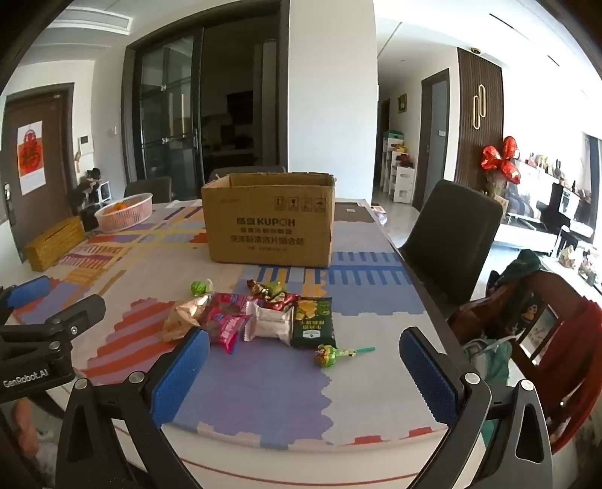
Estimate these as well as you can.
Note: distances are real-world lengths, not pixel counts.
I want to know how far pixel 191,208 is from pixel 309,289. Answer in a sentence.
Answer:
That's roughly 25.5 inches.
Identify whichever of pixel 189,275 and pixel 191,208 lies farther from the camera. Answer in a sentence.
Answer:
Pixel 191,208 lies farther out.
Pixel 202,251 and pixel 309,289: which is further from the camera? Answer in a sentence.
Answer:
I think pixel 202,251.
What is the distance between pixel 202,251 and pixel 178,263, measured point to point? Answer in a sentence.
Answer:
It's about 2.5 inches.
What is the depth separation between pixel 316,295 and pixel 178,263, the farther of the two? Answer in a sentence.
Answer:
My estimate is 3.2 inches.
